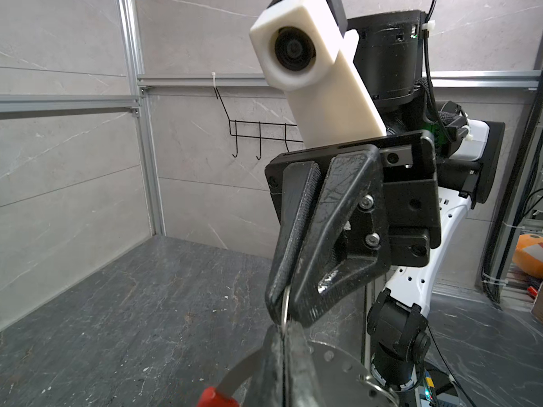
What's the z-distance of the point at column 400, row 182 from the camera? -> The camera is 13.6 cm from the point at column 400, row 182.
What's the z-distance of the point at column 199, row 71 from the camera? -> The camera is 75.8 cm from the point at column 199, row 71.
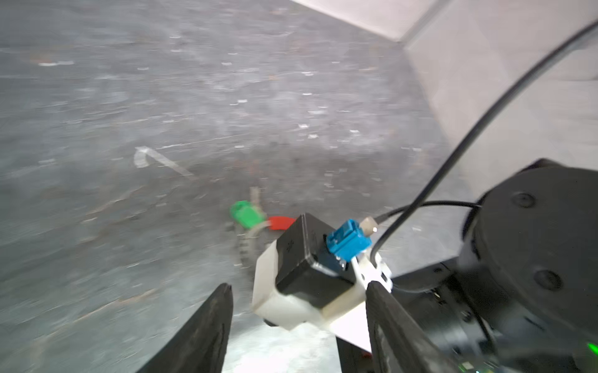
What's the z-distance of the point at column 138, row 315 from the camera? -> The camera is 19.9 cm from the point at column 138, row 315.
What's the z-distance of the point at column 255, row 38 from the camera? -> The camera is 40.2 cm from the point at column 255, row 38.
